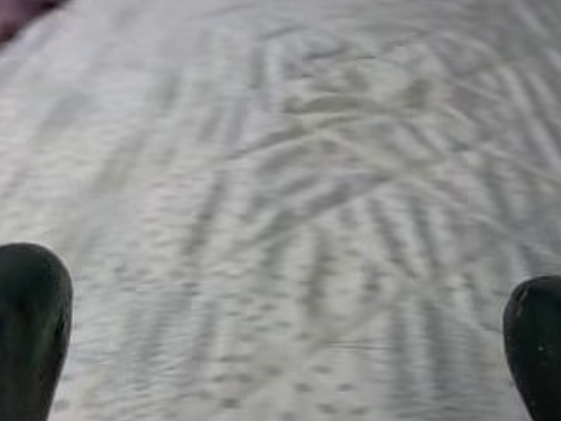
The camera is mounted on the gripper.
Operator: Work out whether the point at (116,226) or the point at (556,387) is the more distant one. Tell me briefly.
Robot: The farther one is the point at (116,226).
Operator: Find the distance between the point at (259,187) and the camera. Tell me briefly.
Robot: It's 51.5 cm away.
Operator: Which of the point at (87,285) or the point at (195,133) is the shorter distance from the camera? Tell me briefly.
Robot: The point at (87,285), by the look of it.
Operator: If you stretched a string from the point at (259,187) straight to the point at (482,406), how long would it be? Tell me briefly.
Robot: roughly 23.0 cm
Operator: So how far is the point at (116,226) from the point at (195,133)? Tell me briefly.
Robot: Estimated: 14.1 cm.
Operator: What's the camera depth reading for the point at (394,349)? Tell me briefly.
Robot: The point at (394,349) sits about 38.3 cm away.
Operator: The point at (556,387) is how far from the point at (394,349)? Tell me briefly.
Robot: Looks like 30.0 cm.
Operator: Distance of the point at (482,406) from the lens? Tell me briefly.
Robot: It's 35.2 cm away.
